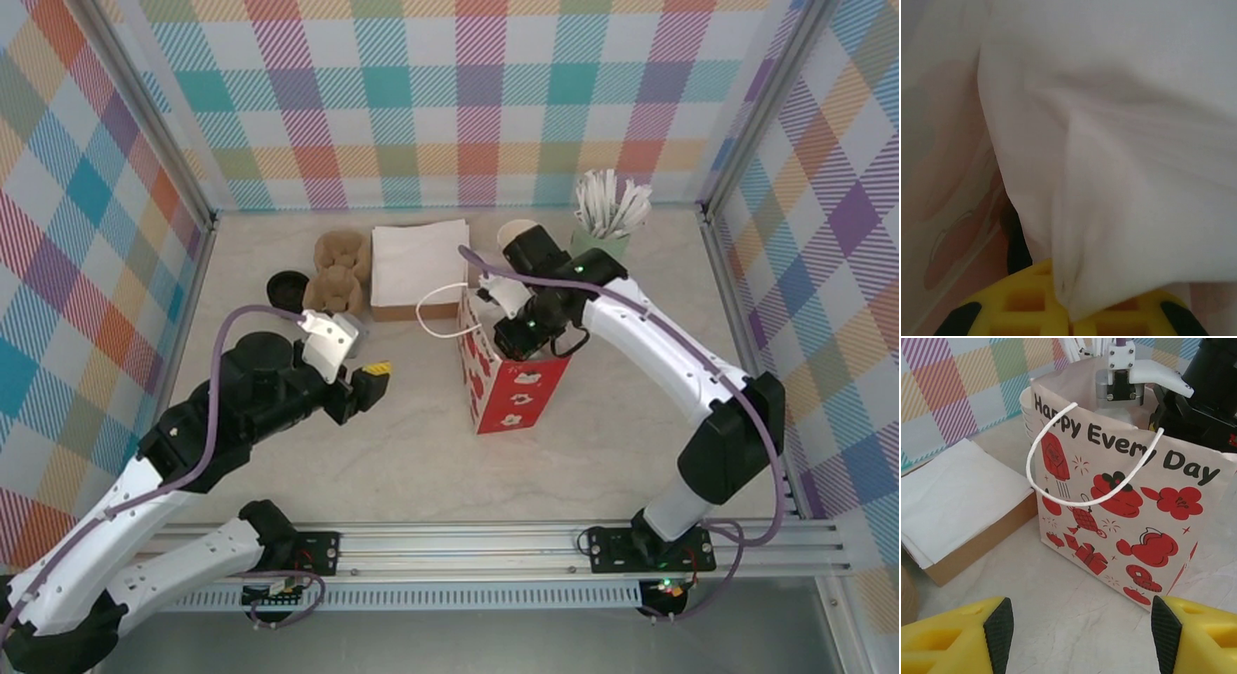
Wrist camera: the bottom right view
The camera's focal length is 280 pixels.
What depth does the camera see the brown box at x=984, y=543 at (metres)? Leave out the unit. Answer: 0.446
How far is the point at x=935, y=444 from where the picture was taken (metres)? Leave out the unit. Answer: 0.650
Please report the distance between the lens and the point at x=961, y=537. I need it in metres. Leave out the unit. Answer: 0.415
